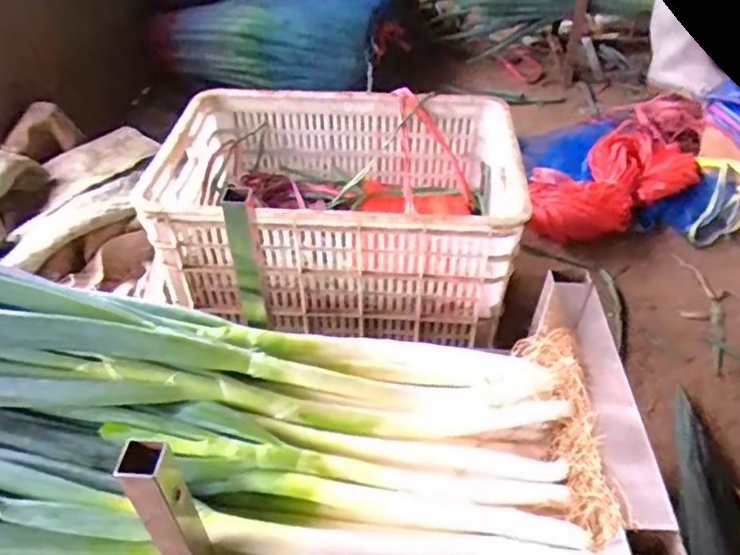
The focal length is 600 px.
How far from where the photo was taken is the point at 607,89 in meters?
1.642

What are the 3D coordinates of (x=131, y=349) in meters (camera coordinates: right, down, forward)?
(-0.218, 0.066, 0.548)

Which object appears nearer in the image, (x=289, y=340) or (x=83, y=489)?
(x=83, y=489)

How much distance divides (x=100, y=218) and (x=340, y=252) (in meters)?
0.484

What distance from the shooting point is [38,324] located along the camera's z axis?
522 mm

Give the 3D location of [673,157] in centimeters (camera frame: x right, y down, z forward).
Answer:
(61.4, -24.2, 121.5)

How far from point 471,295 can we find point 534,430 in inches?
9.84

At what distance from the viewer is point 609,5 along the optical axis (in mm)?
1795

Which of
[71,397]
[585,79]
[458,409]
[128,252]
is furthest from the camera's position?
[585,79]

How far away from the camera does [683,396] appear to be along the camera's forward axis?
89.1 cm

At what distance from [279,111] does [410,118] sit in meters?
0.218

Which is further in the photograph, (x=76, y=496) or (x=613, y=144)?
(x=613, y=144)

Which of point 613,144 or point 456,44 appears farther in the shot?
point 456,44

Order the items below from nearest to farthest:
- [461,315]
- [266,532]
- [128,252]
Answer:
[266,532] < [461,315] < [128,252]

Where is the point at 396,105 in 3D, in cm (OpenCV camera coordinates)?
(4.3, -27.9, 97.4)

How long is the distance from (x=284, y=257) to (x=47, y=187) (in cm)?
63.0

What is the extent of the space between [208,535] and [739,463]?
74.5 centimetres

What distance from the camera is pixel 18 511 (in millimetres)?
460

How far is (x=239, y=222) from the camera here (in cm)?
59.5

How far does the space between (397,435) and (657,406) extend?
20.37 inches

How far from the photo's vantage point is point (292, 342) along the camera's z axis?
641 millimetres

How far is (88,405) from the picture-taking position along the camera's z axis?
0.535 meters

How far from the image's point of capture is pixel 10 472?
488 mm
